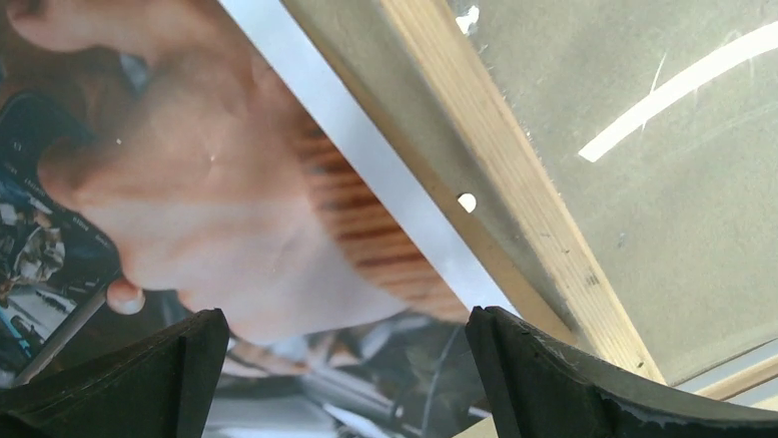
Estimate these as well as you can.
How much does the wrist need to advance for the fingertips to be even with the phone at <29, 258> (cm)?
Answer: That'd be 4cm.
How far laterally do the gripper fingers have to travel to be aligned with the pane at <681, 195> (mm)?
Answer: Best guess: 130mm right.
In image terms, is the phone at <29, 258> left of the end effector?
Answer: Yes
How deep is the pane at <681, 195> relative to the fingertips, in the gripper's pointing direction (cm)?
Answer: 5cm along the approach axis.
